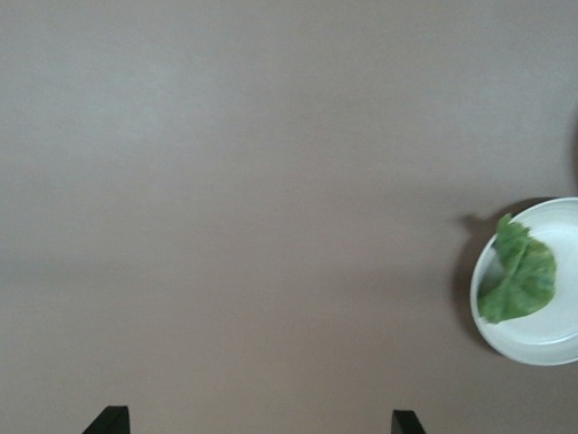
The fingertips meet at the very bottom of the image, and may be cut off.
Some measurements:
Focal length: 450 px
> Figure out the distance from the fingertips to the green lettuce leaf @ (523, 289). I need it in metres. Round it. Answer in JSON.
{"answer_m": 0.45}
